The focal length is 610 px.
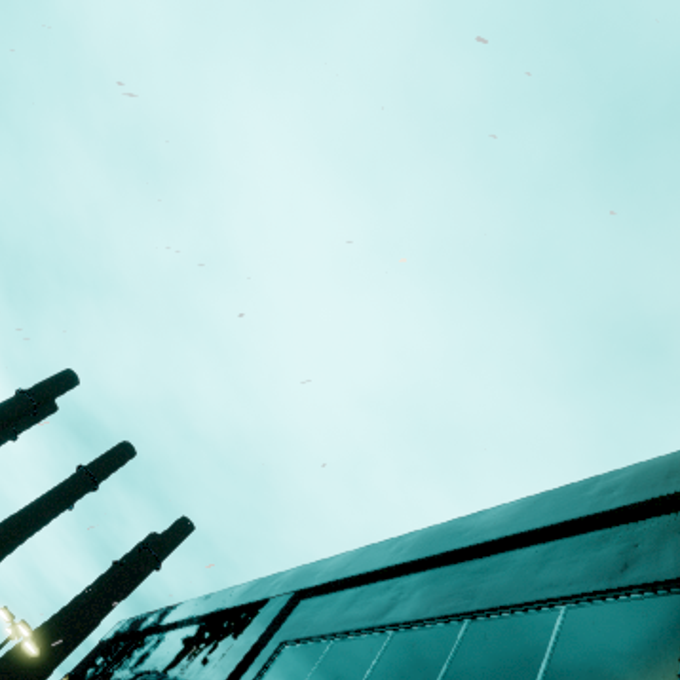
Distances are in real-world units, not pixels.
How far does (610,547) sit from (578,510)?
0.83m

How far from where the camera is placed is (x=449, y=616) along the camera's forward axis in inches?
336

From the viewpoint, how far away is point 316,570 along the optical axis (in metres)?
12.7

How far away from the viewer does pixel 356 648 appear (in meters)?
9.48

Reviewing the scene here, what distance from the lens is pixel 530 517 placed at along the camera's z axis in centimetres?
912

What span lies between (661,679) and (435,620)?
3603 millimetres

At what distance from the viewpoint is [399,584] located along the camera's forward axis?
33.9 ft

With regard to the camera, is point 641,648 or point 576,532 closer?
point 641,648

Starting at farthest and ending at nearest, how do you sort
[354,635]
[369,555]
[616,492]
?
[369,555]
[354,635]
[616,492]

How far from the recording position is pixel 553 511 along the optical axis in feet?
29.1

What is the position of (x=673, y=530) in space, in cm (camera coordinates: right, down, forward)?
(389, 232, 732)

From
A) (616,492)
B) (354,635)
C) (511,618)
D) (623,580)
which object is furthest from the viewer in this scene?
(354,635)

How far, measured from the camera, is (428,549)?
33.6 ft

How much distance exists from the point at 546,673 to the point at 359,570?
5.12 m

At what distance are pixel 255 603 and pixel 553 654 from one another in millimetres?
8434

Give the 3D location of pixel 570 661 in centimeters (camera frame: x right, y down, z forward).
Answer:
(249, 355, 650)

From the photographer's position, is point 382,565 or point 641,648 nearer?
point 641,648

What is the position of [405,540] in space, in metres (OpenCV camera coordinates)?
(1.19, 3.86, 11.23)

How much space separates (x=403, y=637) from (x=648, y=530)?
3.81 m

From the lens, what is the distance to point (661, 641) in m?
6.06

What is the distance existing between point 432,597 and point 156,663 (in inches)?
366

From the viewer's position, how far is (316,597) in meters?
12.1
